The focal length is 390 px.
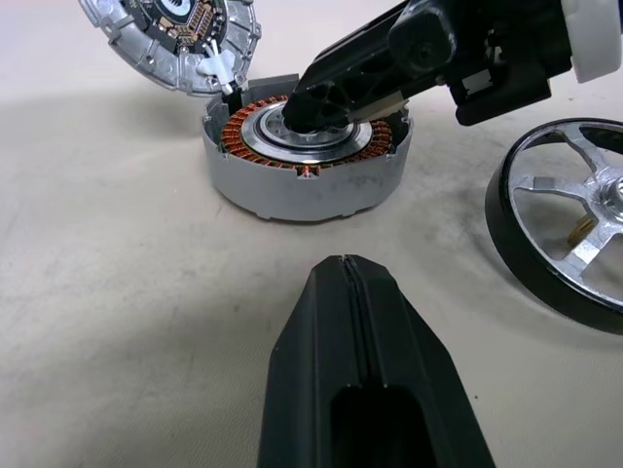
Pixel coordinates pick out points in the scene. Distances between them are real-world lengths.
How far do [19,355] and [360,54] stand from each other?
0.473 ft

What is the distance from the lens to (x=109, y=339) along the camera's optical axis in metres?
0.12

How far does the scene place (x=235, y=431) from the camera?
0.338ft

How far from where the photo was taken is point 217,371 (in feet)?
0.38

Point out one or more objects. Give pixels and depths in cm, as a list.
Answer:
- motor housing (291, 190): 14.8 cm
- spoked rotor (569, 229): 16.1 cm

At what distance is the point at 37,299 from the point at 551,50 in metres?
0.18

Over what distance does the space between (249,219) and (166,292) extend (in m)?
0.05

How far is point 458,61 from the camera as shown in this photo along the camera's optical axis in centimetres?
11.7

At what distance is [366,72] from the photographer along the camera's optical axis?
0.13 metres

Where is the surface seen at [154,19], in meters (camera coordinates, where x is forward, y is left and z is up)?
(0.169, 0.069, 0.096)

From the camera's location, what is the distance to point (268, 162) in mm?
158

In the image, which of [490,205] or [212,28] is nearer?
[490,205]

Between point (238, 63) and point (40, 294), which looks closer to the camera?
point (40, 294)

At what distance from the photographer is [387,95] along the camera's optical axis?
0.13m

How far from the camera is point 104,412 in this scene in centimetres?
10.6

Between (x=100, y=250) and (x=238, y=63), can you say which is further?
(x=238, y=63)

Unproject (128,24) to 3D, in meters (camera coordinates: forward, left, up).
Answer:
(0.158, 0.075, 0.087)

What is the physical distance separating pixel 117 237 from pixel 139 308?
0.132ft
